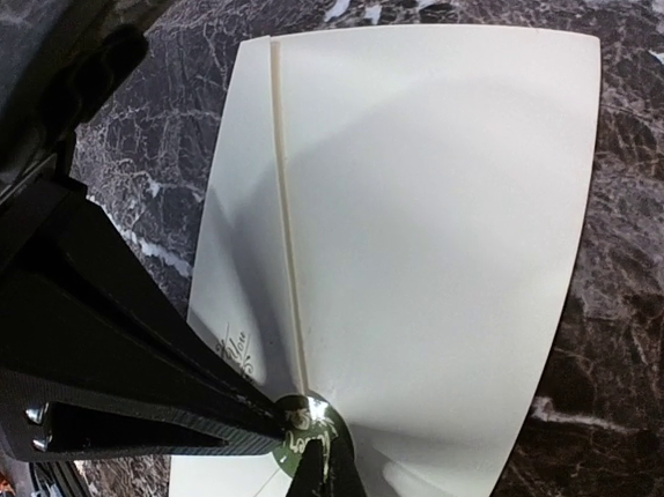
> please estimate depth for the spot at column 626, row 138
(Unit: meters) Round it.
It's roughly 0.06 m from the lens.
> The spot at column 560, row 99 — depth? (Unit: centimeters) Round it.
Estimated at 7 cm.
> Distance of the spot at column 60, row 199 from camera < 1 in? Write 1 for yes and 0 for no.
0
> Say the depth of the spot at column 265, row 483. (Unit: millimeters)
The camera is 109 mm from the spot at column 265, row 483.
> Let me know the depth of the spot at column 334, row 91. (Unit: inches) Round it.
4 in or so.
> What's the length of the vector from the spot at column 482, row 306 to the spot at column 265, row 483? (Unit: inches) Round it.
Around 3 in.
